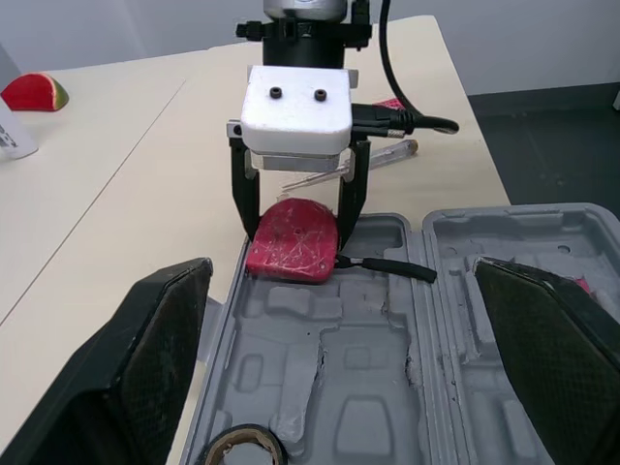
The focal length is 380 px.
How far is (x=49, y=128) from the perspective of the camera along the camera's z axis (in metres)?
0.563

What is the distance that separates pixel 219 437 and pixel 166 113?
1.513ft

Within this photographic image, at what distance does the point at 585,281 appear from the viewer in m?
0.221

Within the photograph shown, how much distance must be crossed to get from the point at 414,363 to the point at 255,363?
9.0 cm

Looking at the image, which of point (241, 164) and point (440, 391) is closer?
point (440, 391)

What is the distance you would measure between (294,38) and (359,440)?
0.678 feet

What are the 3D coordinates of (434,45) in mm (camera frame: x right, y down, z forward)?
(170, -263, 527)

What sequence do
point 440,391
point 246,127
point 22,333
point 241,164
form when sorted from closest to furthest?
point 246,127, point 440,391, point 241,164, point 22,333

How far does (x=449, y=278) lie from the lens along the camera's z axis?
23.5 cm

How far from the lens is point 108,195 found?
0.401 m

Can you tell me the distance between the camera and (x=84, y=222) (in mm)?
372

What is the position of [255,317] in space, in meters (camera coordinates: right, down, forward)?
(-0.037, 0.054, 0.244)

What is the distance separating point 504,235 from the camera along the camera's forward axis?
265 mm

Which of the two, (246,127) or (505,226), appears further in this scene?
(505,226)

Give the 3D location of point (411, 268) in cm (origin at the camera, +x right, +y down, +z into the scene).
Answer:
(6.1, 2.2, 23.4)

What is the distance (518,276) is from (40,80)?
770 mm

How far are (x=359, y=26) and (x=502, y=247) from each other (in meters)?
0.168

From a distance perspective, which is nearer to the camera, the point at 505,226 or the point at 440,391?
the point at 440,391

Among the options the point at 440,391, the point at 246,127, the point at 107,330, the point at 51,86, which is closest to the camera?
the point at 107,330

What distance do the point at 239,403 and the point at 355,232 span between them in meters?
0.141

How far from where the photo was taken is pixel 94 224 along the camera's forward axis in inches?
14.49

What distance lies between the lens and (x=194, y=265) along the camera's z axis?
0.089 meters

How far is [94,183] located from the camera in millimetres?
423
